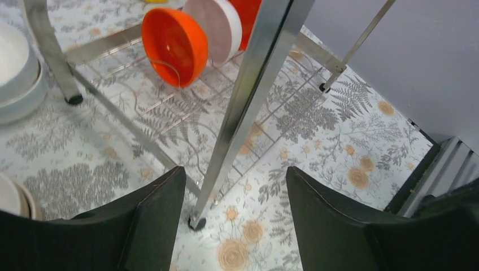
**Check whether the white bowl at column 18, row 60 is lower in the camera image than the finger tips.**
no

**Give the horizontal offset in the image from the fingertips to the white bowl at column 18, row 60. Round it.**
25 cm left

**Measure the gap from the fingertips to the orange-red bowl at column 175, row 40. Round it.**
~30 cm

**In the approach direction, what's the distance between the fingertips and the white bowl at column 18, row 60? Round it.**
~16 cm

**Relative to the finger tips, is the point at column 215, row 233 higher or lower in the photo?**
lower

